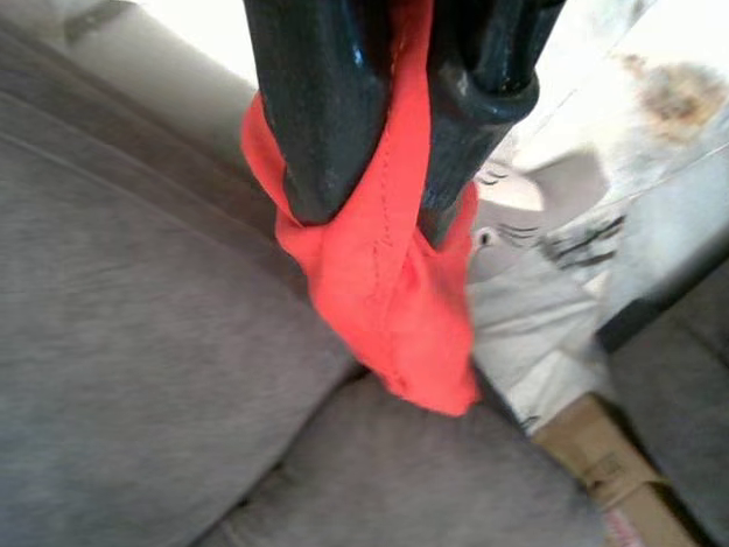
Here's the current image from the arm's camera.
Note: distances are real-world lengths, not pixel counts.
distance from the spot at (476, 495) to the spot at (490, 186) is roughly 20.0 inches
The camera is separated from the spot at (587, 126) by 30.9 inches.
Comparing how far the spot at (533, 318) and the spot at (69, 418) are from the camera, the farther is the spot at (533, 318).
Of the spot at (476, 495) and the spot at (609, 105), the one sitting further away is the spot at (609, 105).
